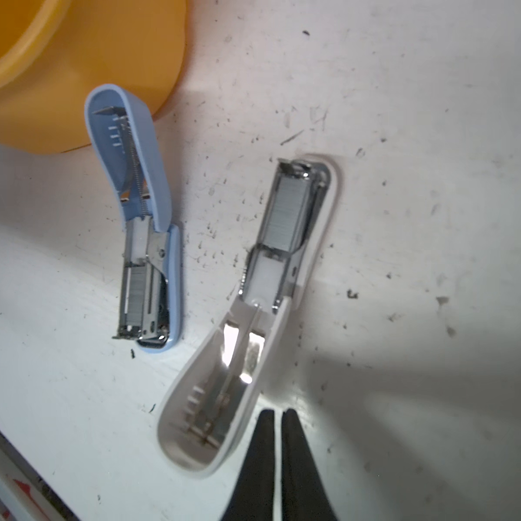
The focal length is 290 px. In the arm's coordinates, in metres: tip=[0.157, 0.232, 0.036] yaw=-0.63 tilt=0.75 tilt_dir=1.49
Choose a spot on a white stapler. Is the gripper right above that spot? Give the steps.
White stapler: pixel (258, 306)
Where the gripper would land: (301, 400)
Gap right in the picture ≈ -0.012 m
Gap up in the picture ≈ 0.035 m
Picture right, in the arm's axes = (cos(yaw), sin(yaw)) = (cos(-0.63), sin(-0.63)) = (0.808, -0.589)
Picture up, in the arm's axes = (-sin(yaw), cos(yaw)) = (0.589, 0.808)
Move = gap right · picture right + gap up · picture up = -0.012 · (0.808, -0.589) + 0.035 · (0.589, 0.808) = (0.011, 0.035) m
New position = tip + move = (0.157, 0.232) + (0.011, 0.035) = (0.168, 0.267) m
Length of the move = √(0.011² + 0.035²) = 0.037 m
Lined up (within 0.02 m)? 0.037 ≥ 0.02, so no
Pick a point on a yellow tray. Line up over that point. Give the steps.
Yellow tray: pixel (19, 67)
Where the gripper would land: (301, 400)
Gap right in the picture ≈ -0.078 m
Gap up in the picture ≈ 0.114 m
Picture right, in the arm's axes = (cos(yaw), sin(yaw)) = (cos(-0.63), sin(-0.63)) = (0.808, -0.589)
Picture up, in the arm's axes = (-sin(yaw), cos(yaw)) = (0.589, 0.808)
Move = gap right · picture right + gap up · picture up = -0.078 · (0.808, -0.589) + 0.114 · (0.589, 0.808) = (0.004, 0.138) m
New position = tip + move = (0.157, 0.232) + (0.004, 0.138) = (0.161, 0.370) m
Length of the move = √(0.004² + 0.138²) = 0.138 m
Lined up before moving (within 0.02 m)? 0.138 ≥ 0.02, so no
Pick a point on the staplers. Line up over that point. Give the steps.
Staplers: pixel (267, 278)
Where the gripper would land: (301, 400)
Gap right in the picture ≈ -0.008 m
Gap up in the picture ≈ 0.045 m
Picture right, in the arm's axes = (cos(yaw), sin(yaw)) = (cos(-0.63), sin(-0.63)) = (0.808, -0.589)
Picture up, in the arm's axes = (-sin(yaw), cos(yaw)) = (0.589, 0.808)
Move = gap right · picture right + gap up · picture up = -0.008 · (0.808, -0.589) + 0.045 · (0.589, 0.808) = (0.020, 0.041) m
New position = tip + move = (0.157, 0.232) + (0.020, 0.041) = (0.177, 0.273) m
Length of the move = √(0.020² + 0.041²) = 0.046 m
Lined up before moving (within 0.02 m)? 0.046 ≥ 0.02, so no
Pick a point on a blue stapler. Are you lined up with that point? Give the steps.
Blue stapler: pixel (140, 226)
Where the gripper would land: (301, 400)
Gap right in the picture ≈ -0.071 m
Gap up in the picture ≈ 0.070 m
Picture right, in the arm's axes = (cos(yaw), sin(yaw)) = (cos(-0.63), sin(-0.63)) = (0.808, -0.589)
Picture up, in the arm's axes = (-sin(yaw), cos(yaw)) = (0.589, 0.808)
Move = gap right · picture right + gap up · picture up = -0.071 · (0.808, -0.589) + 0.070 · (0.589, 0.808) = (-0.016, 0.098) m
New position = tip + move = (0.157, 0.232) + (-0.016, 0.098) = (0.141, 0.330) m
Length of the move = √((-0.016)² + 0.098²) = 0.099 m
Lined up (within 0.02 m)? 0.099 ≥ 0.02, so no
